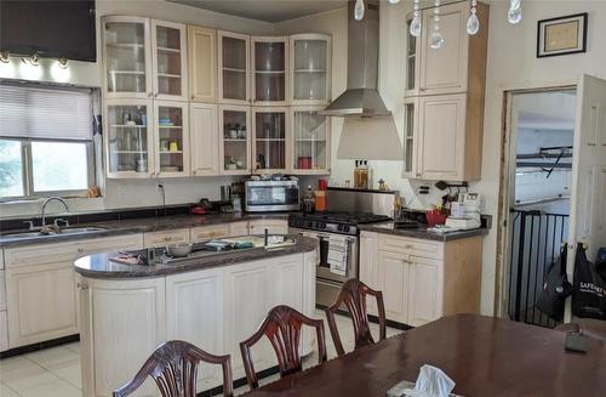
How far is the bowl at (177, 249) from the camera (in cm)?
317.6
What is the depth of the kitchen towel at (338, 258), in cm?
493.9
